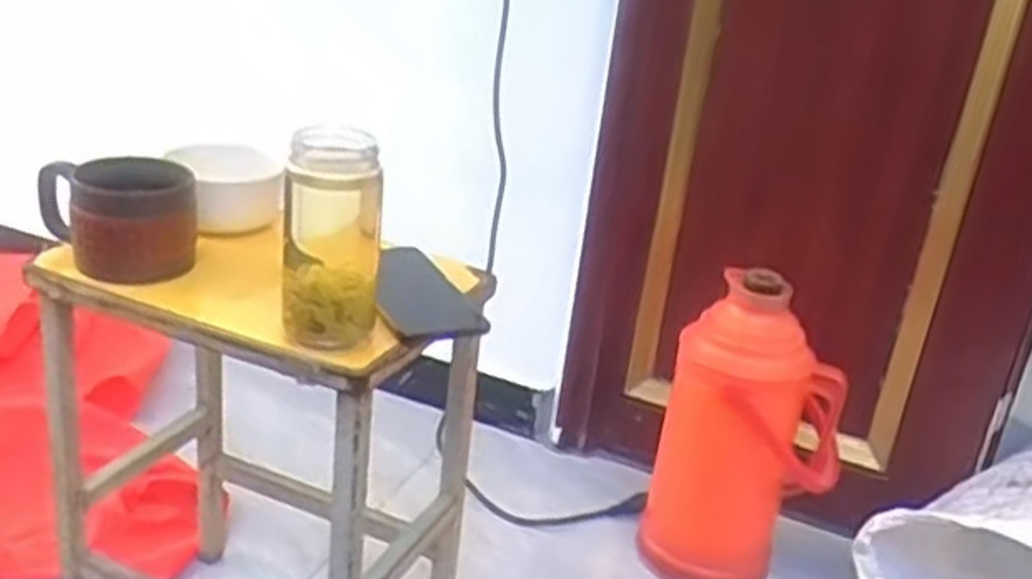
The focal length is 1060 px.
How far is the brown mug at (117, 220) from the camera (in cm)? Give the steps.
Edges: (42, 219), (196, 219)
Real span ~ 12.5 cm
Span in pixels = 196 - 42 = 154 px
Distance from the camera = focal length * real span / span in pixels = 1060 * 12.5 / 154 = 86.0 cm
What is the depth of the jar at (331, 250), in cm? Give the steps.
Edges: (335, 124), (328, 349)
Real span ~ 15.9 cm
Span in pixels = sqrt((335 - 328)**2 + (349 - 124)**2) = 225 px
Distance from the camera = focal length * real span / span in pixels = 1060 * 15.9 / 225 = 74.9 cm
